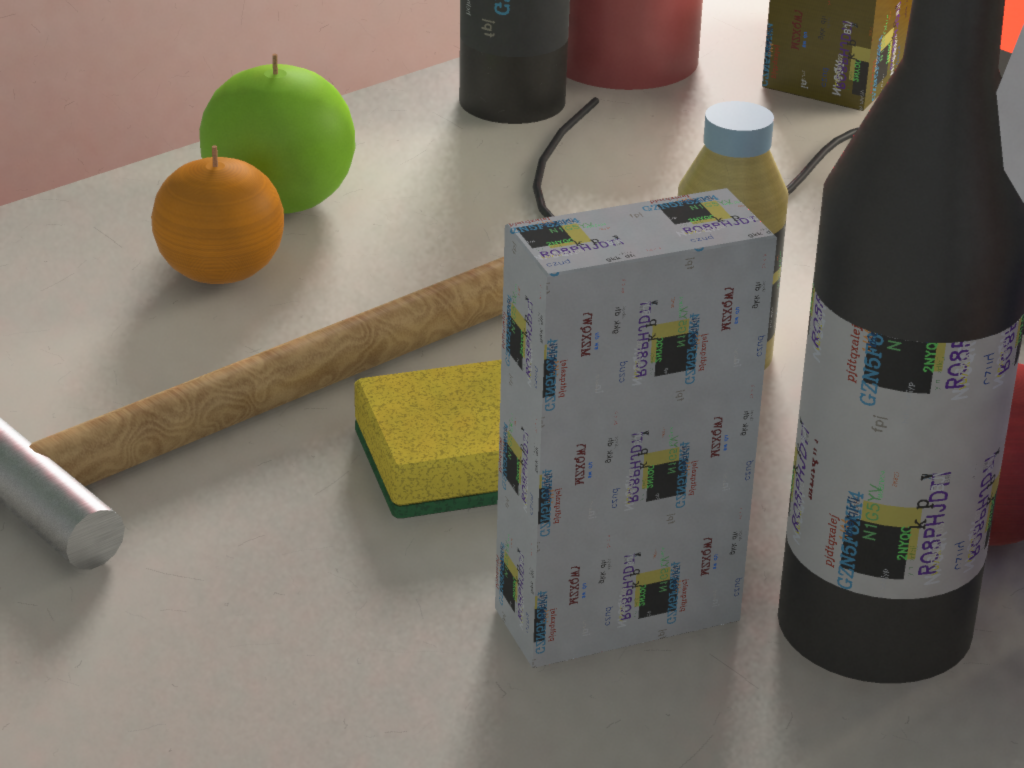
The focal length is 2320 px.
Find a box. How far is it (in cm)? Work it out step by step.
Position in the image: (629, 421)
Edges: (500, 424), (757, 431)
Size in pixels = √((757 - 500)² + (431 - 424)²) = 257 px
Real size ≈ 9.5 cm
Distance from the camera = focal length × real size / size in pixels = 2320 × 9.5 / 257 = 85.8 cm
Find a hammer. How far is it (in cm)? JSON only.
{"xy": [215, 406], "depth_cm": 99.2}
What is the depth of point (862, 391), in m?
0.814
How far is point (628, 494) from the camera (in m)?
0.850
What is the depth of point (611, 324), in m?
0.807
